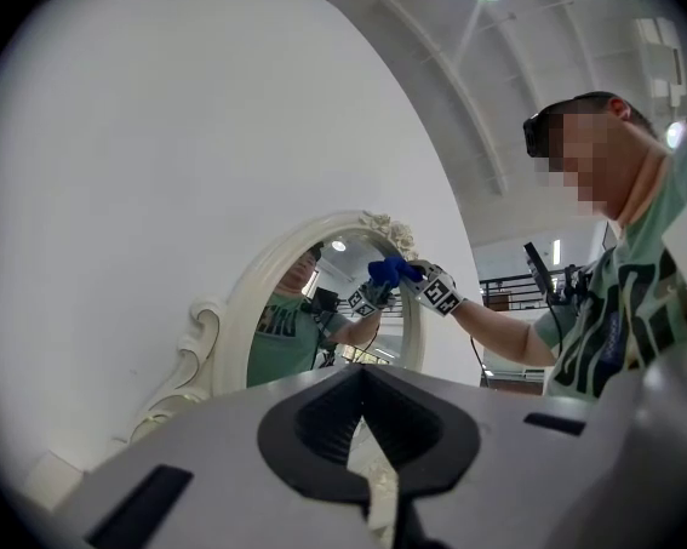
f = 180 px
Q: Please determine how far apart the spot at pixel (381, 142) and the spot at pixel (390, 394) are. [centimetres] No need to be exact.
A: approx 83 centimetres
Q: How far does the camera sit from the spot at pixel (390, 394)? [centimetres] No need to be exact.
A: The depth is 8 centimetres.
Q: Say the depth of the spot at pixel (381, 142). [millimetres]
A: The depth is 635 millimetres.
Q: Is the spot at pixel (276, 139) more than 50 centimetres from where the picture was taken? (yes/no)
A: No
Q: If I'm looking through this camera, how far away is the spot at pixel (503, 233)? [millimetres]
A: Approximately 3993 millimetres.
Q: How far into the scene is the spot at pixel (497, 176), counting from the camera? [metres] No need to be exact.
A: I'd say 3.44 metres.
